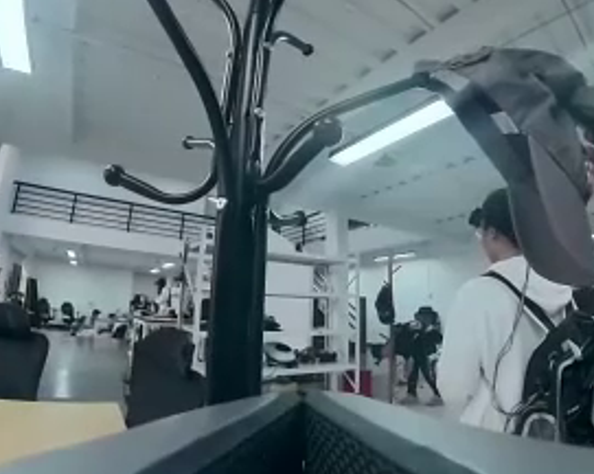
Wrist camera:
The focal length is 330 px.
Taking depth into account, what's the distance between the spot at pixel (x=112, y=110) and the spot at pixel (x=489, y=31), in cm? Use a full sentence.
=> Measured in 3D, the distance from the spot at pixel (x=112, y=110) to the spot at pixel (x=489, y=31) is 287.9 cm.
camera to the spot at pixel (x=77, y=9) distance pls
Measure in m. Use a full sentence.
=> From where the picture was taken, the spot at pixel (x=77, y=9) is about 1.352 m away.
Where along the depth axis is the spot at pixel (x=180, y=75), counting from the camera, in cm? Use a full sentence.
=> Along the camera's viewing axis, the spot at pixel (x=180, y=75) is 220.1 cm out.
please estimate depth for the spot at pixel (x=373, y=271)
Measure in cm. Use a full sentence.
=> The range from the camera to the spot at pixel (x=373, y=271) is 471.9 cm.
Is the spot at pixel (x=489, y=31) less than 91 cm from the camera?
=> Nope
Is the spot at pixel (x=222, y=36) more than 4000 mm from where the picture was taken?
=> Nope
